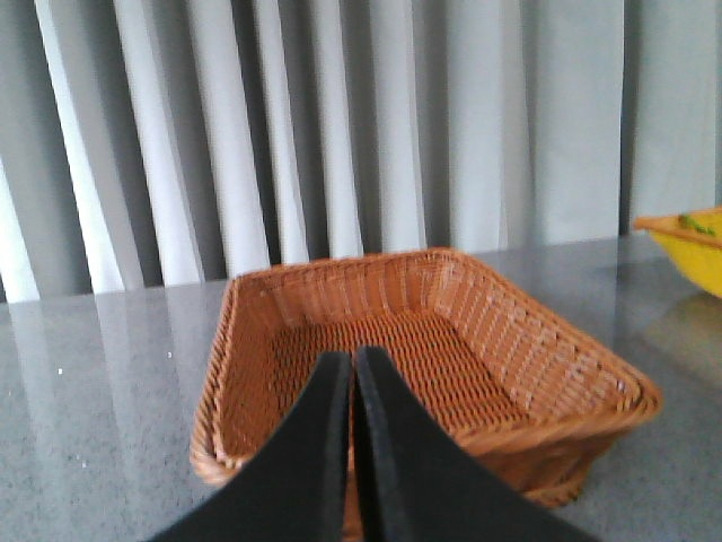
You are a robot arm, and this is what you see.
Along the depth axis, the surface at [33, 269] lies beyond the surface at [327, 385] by 623 millimeters.
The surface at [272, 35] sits 696 millimeters from the camera.
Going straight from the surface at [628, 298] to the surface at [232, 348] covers 431 millimeters.
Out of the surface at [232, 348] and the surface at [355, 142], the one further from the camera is the surface at [355, 142].
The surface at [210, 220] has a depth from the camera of 773 millimeters.
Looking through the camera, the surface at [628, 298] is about 595 millimeters away.
